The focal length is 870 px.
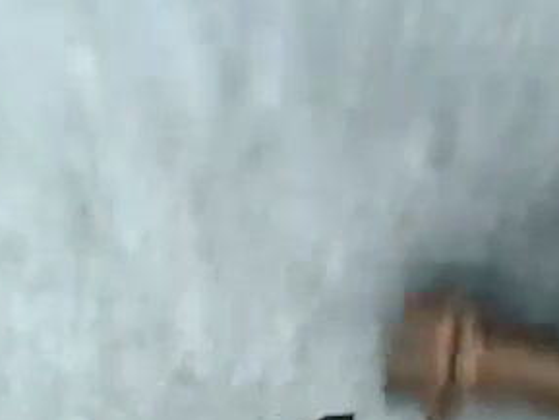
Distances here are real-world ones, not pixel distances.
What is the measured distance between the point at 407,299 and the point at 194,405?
0.04 m

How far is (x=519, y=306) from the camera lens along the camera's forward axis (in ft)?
0.38

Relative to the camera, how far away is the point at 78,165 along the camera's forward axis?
0.12 metres

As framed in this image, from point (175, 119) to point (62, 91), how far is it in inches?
0.57

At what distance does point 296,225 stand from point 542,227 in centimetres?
3.3

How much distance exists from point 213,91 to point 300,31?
0.01 m

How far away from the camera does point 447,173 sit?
0.359 feet

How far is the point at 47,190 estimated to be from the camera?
0.411ft

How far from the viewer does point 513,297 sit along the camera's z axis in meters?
0.12

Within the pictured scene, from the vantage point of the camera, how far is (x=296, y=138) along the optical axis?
0.11 metres

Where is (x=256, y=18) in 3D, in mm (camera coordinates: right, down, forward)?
(-2, -22, 106)

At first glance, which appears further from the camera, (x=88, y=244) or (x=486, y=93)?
(x=88, y=244)

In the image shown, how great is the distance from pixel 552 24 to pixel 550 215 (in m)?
0.03

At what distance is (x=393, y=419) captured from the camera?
0.432 ft

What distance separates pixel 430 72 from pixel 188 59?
0.03 m

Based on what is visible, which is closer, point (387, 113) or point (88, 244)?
point (387, 113)

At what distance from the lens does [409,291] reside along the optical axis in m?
0.12

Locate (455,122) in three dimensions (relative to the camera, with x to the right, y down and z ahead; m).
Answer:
(0.021, -0.011, 0.106)

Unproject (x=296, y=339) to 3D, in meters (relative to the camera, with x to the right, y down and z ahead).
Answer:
(0.002, 0.019, 0.128)

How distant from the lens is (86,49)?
113 mm

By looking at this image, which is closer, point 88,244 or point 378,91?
point 378,91
